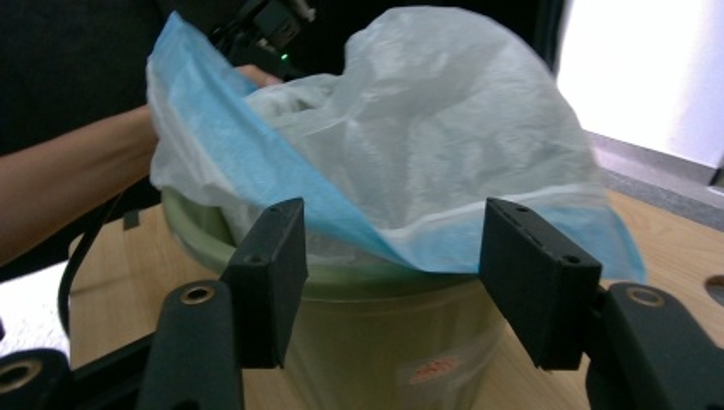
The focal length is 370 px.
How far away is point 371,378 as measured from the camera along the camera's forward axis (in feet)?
0.589

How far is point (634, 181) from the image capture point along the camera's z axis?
4.999 feet

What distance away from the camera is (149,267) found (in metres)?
0.438

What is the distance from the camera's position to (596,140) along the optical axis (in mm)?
1708

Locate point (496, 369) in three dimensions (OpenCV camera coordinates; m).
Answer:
(0.106, 0.131, 0.292)

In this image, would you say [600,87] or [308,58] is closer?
[308,58]

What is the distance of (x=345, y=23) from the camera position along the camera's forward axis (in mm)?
1307

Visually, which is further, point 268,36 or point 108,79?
point 108,79

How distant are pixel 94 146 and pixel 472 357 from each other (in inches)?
12.62

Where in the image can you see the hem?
[444,245]

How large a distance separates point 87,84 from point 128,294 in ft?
2.774

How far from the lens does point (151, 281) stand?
1.371 feet

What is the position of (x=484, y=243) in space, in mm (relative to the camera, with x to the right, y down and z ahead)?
(35, 11, 106)

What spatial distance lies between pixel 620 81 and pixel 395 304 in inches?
72.13

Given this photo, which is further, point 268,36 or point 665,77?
point 665,77

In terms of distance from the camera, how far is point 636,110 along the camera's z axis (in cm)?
153.2

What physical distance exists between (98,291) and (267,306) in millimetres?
445

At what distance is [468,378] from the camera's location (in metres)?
0.210
